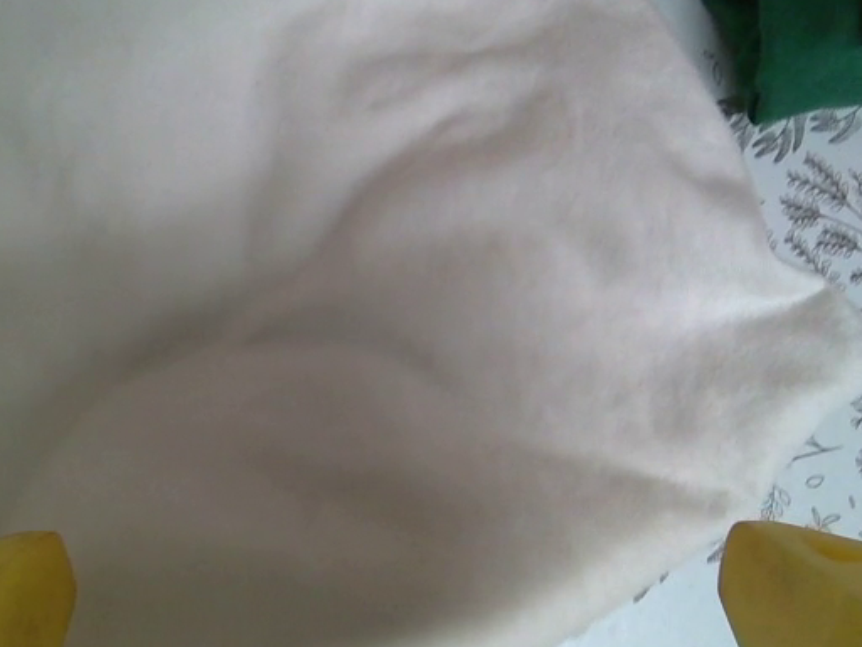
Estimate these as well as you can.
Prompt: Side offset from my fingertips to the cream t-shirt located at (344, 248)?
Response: left by 1.2cm

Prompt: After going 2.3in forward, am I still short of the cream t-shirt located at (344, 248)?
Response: yes

